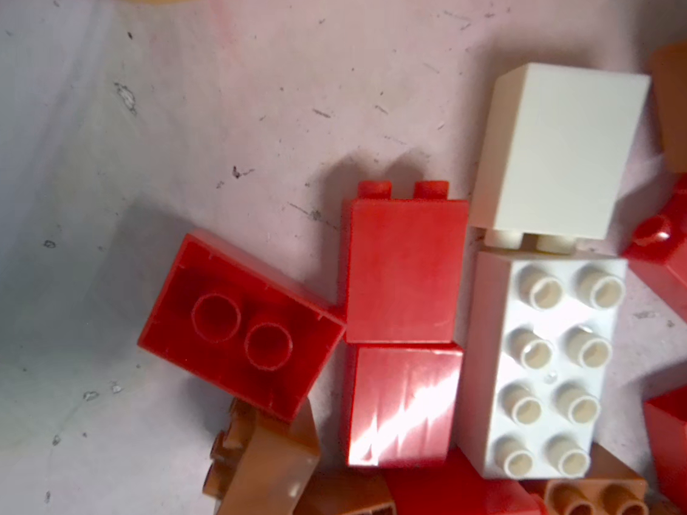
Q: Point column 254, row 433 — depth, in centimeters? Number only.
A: 10.6
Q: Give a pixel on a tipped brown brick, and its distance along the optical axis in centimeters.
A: column 262, row 479, 10.8 centimetres
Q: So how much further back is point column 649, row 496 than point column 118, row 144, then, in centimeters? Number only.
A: 5.3
